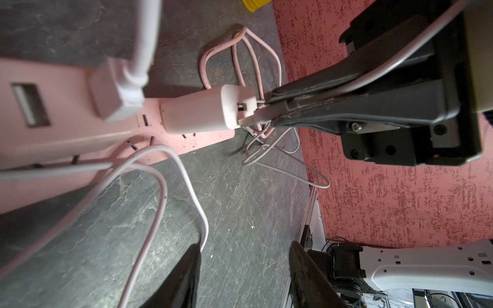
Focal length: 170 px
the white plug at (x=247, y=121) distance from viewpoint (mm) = 112
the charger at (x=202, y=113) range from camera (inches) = 4.4
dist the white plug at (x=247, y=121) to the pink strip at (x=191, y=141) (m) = 0.067
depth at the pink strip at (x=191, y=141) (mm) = 156
